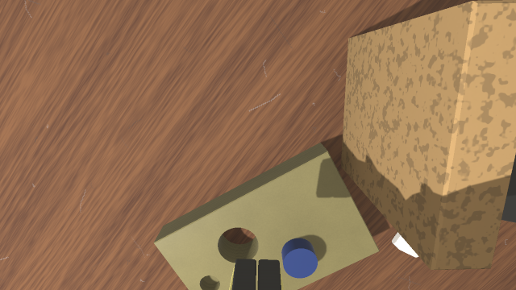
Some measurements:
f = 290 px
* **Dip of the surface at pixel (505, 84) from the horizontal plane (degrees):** 0
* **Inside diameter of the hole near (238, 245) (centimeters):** 2.4
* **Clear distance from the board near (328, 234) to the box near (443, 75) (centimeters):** 0.4
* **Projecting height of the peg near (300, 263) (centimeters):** 1.0
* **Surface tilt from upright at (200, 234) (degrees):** 90
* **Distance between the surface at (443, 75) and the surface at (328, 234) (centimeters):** 11.4
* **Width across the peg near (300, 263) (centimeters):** 1.9
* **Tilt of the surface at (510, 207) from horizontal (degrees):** 0
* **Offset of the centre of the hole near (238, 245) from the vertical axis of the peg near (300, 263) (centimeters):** 3.5
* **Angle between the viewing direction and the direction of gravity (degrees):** 15
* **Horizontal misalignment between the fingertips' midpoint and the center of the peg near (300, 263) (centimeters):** 3.9
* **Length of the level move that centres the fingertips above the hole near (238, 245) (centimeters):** 2.8
